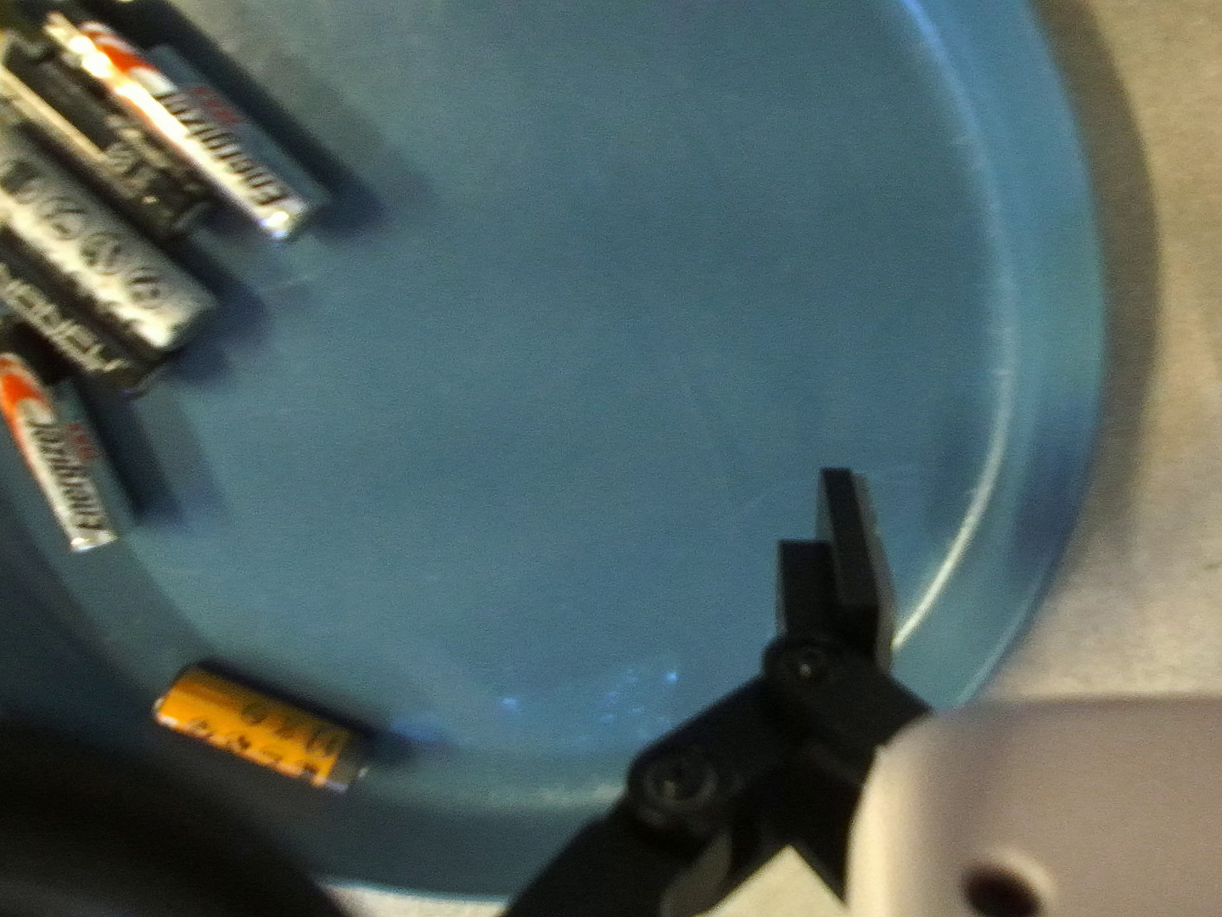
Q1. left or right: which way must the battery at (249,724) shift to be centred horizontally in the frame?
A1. right

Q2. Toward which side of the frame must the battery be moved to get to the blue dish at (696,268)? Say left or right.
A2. right

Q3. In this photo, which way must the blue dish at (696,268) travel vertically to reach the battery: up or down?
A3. down

